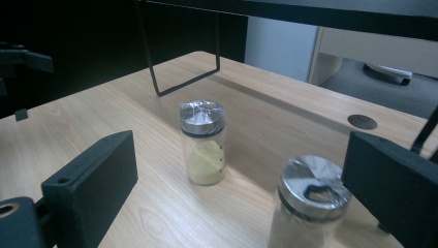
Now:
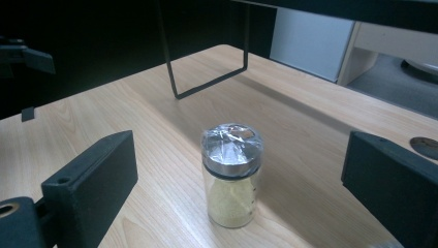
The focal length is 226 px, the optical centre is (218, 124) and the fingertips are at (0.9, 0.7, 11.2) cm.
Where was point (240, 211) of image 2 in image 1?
[211, 168]
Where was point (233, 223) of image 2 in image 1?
[208, 180]
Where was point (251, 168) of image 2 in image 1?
[216, 128]
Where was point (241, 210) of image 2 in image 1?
[213, 167]
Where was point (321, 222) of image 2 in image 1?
[277, 177]
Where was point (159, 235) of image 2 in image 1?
[148, 194]
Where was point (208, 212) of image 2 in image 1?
[187, 176]
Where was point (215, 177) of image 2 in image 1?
[189, 137]
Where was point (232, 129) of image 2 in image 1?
[201, 103]
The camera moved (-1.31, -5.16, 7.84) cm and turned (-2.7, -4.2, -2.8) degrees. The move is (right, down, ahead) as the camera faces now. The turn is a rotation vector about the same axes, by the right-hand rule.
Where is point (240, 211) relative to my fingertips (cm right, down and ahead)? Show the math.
Match in image 1: (211, 168)
Lens distortion: small
Corrected for the turn = (211, 168) rotated by (2.7, 4.2, 2.8) degrees = (226, 157)
Parallax in y = 157 - 211 = -54 px
Pixels from centre = 157 - 124 = 33 px
Depth = (focal length * move down - pixels from centre * move ahead) / parallax = (226 * (-5.16) - 33 * 7.84) / (-54) = (-1166.16 - 258.72) / (-54) = -1424.88 / (-54) = 26.4 cm
Right of the camera = (x - centre x) * depth / focal length = (240 - 218) * 26.4 / 226 = 2.6 cm
Down from the camera = (y - centre y) * depth / focal length = (211 - 124) * 26.4 / 226 = 10.2 cm
From the fingertips = (right, down, depth) - fingertips = (2.6, 10.2, 26.4) - (0.9, 0.7, 11.2) = (1.7, 9.5, 15.2) cm
Would closing now pinch that exact spot? no
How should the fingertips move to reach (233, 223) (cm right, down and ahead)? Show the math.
Match in image 1: (208, 180)
Lens distortion: small
Corrected for the turn = (208, 180) rotated by (2.7, 4.2, 2.8) degrees = (222, 169)
Parallax in y = 169 - 223 = -54 px
Pixels from centre = 169 - 124 = 45 px
Depth = (focal length * move down - pixels from centre * move ahead) / parallax = (226 * (-5.16) - 45 * 7.84) / (-54) = (-1166.16 - 352.8) / (-54) = -1518.96 / (-54) = 28.1 cm
Right of the camera = (x - centre x) * depth / focal length = (233 - 218) * 28.1 / 226 = 1.9 cm
Down from the camera = (y - centre y) * depth / focal length = (223 - 124) * 28.1 / 226 = 12.3 cm
From the fingertips = (right, down, depth) - fingertips = (1.9, 12.3, 28.1) - (0.9, 0.7, 11.2) = (1.0, 11.6, 16.9) cm
Would closing now pinch that exact spot? no
